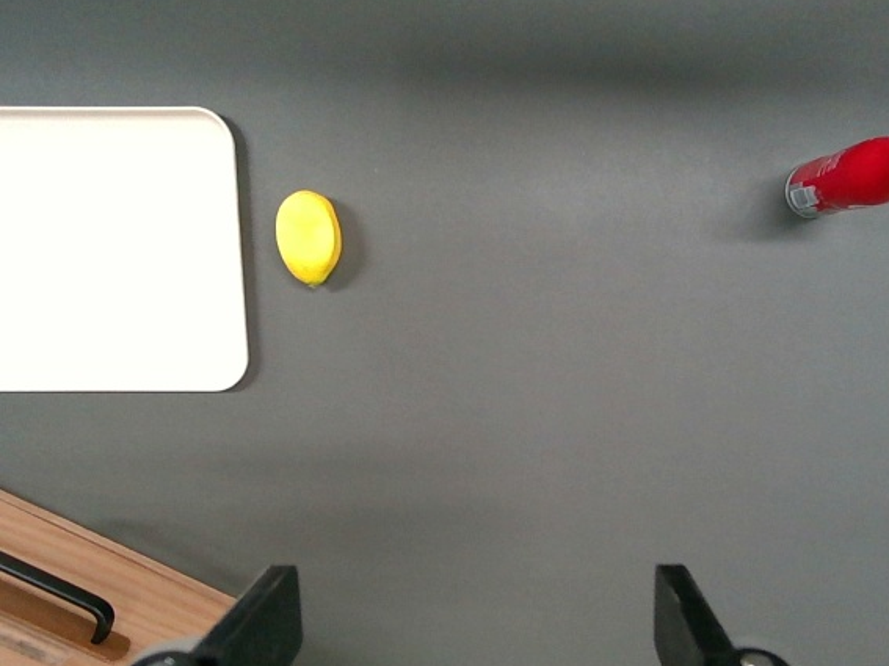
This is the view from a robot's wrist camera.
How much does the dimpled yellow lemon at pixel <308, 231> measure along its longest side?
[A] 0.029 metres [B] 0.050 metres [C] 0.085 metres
C
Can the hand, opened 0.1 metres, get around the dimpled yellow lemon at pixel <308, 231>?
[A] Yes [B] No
A
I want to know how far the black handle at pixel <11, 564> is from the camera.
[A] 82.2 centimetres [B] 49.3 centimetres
B
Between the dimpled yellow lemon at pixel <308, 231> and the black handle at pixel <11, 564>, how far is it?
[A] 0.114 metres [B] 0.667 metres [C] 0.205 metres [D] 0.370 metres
D
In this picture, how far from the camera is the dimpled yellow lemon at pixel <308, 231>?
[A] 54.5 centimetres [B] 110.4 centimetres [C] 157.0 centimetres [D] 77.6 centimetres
A
